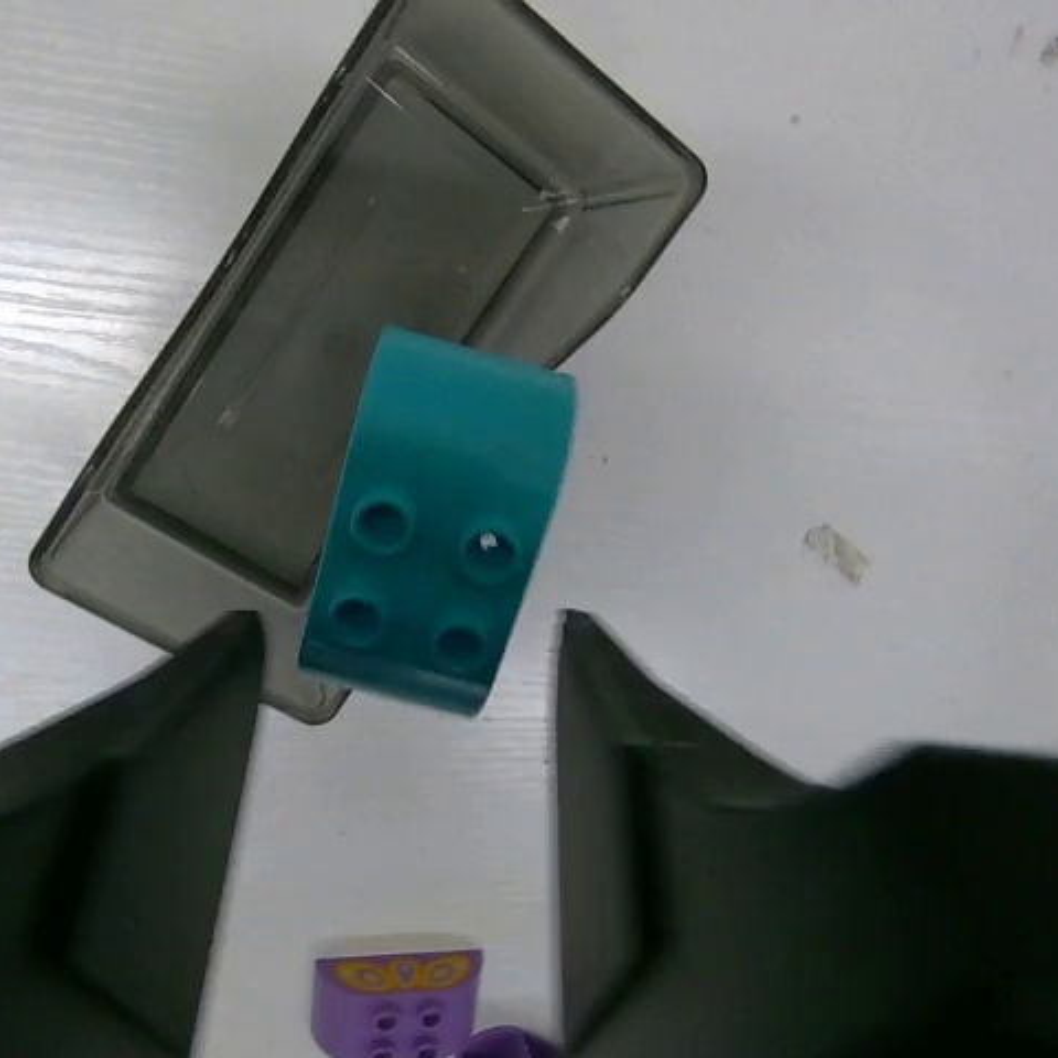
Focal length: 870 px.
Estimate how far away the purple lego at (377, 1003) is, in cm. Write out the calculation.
Real span ≈ 5.8 cm
Edges: (314, 1003), (474, 1003)
Apparent span = 474 − 314 = 160 px
Depth = focal length × real span / apparent span = 870 × 5.8 / 160 = 31.5 cm
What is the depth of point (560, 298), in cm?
22.9
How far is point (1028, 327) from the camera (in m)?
0.29
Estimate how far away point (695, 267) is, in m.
0.26
